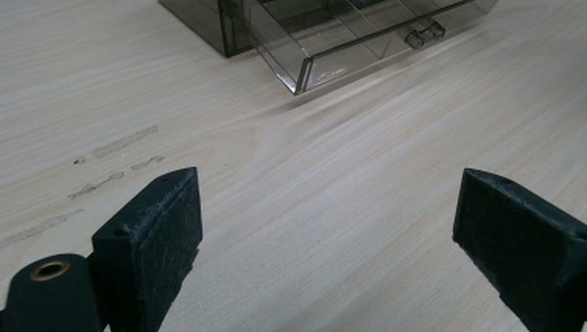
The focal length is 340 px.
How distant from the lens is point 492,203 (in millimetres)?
81

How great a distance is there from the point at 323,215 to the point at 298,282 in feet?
0.13

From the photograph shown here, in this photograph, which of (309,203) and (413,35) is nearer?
(309,203)

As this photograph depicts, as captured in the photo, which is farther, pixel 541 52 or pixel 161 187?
pixel 541 52

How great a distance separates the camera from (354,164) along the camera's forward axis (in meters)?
0.20

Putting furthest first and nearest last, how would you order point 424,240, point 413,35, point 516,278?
point 413,35
point 424,240
point 516,278

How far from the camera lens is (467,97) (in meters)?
0.25

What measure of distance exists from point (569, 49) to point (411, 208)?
25.6 centimetres

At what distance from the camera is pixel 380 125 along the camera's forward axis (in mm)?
226

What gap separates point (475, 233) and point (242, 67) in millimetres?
216

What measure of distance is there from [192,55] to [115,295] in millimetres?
239

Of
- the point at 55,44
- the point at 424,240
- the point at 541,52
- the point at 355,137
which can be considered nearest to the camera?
the point at 424,240

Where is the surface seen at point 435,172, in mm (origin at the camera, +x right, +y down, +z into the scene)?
(85, 4, 202)

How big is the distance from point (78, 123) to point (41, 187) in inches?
1.98

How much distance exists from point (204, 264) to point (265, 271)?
0.096 feet

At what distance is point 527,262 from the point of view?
7.2 cm

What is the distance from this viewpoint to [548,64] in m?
0.28

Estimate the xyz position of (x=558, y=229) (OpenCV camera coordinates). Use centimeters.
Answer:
(5.1, 1.2, 6.4)

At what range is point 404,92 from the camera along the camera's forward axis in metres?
0.25

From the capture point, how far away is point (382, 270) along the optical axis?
0.531 ft

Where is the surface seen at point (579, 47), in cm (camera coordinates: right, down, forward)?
(26.4, -10.9, 30.4)

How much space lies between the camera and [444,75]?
267 mm
